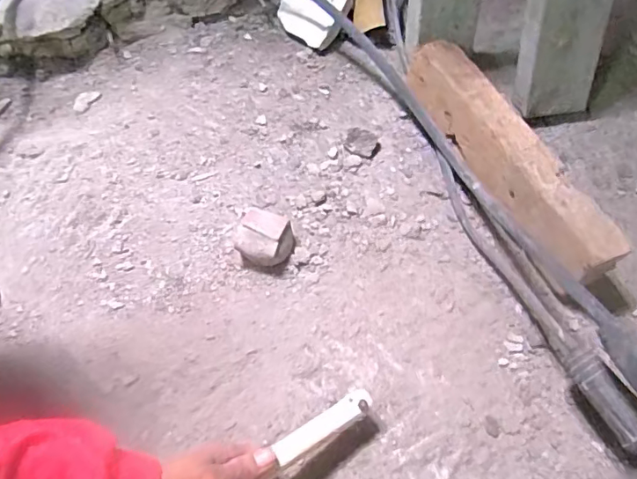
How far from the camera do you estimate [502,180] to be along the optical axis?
577 mm

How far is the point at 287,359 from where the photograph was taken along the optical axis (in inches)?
20.38

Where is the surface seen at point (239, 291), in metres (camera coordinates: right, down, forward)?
(-0.083, 0.054, 0.553)

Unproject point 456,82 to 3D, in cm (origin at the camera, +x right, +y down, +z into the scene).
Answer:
(15.6, -17.8, 59.6)

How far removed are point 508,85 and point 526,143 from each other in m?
0.221

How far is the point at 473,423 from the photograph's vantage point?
48.4 centimetres

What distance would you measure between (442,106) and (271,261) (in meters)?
0.275

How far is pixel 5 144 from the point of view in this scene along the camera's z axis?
664mm

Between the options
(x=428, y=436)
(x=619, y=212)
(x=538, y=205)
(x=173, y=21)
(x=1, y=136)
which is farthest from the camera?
(x=173, y=21)

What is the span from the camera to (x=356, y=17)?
2.459ft

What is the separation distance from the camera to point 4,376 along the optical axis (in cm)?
51.4

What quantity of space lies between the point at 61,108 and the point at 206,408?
0.468m

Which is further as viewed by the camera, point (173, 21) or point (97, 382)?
point (173, 21)

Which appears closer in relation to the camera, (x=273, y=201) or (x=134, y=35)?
(x=273, y=201)

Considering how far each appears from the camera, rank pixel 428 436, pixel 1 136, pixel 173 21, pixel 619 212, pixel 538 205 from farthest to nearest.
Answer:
pixel 173 21
pixel 1 136
pixel 619 212
pixel 538 205
pixel 428 436

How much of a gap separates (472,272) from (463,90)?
204 millimetres

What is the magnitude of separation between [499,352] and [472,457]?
10.4 cm

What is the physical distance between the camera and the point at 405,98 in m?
0.684

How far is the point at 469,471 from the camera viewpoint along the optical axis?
467 millimetres

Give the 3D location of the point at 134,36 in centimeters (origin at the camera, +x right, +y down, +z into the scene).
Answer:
(-25.9, -28.5, 74.0)

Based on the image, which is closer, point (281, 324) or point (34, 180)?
point (281, 324)

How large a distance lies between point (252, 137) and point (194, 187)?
0.330ft

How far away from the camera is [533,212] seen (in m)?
0.535
